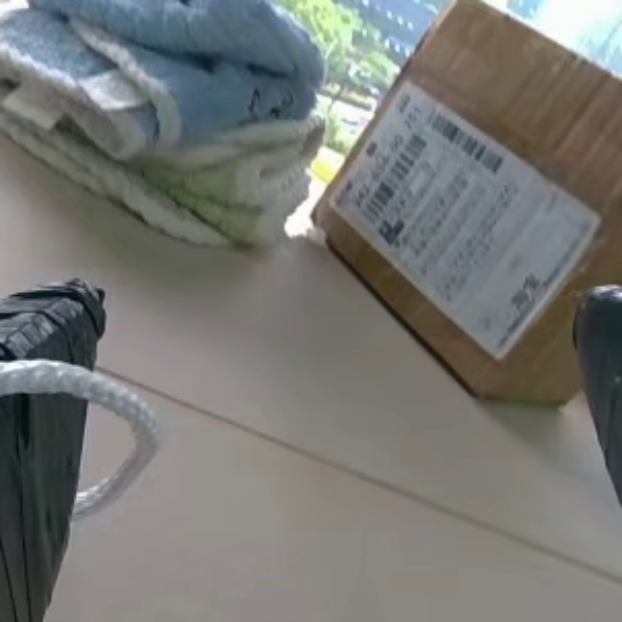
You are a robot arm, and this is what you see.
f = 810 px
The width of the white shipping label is 7 cm.
